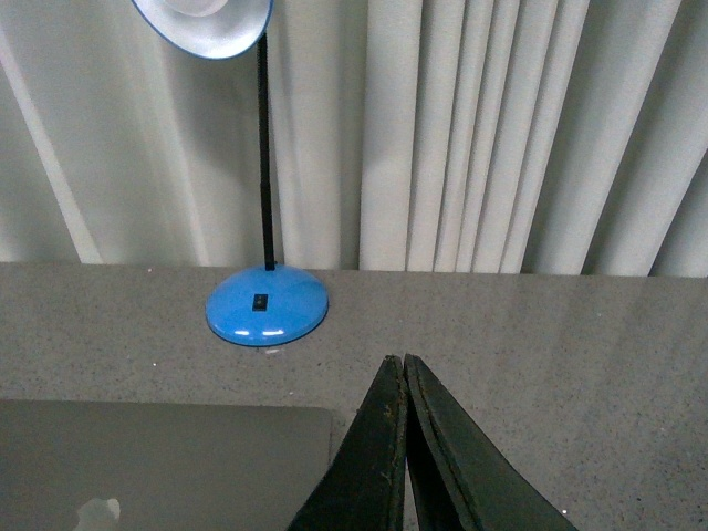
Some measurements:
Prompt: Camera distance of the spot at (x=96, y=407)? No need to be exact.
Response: Approx. 38 cm.

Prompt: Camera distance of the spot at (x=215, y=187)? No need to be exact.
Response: Approx. 54 cm.

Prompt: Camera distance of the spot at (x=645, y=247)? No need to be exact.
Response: Approx. 56 cm.

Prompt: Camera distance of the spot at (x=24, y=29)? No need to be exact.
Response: Approx. 43 cm.

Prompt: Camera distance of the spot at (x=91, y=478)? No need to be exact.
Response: Approx. 33 cm.

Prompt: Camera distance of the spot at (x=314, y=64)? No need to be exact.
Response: Approx. 44 cm.

